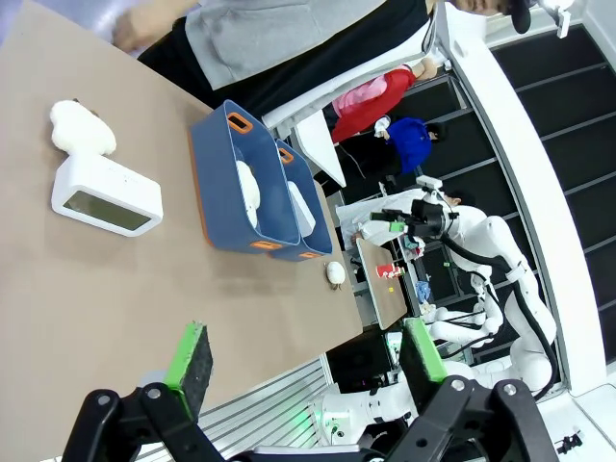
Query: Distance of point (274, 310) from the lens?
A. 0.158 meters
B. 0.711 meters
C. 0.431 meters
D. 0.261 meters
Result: B
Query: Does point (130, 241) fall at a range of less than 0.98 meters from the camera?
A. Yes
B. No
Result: A
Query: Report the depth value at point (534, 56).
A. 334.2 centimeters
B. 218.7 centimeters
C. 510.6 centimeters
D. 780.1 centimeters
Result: A
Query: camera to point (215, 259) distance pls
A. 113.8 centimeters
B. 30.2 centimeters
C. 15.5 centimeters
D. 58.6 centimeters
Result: D
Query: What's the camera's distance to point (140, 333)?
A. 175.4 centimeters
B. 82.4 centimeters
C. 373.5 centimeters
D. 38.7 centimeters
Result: D
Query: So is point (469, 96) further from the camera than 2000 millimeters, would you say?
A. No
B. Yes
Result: B
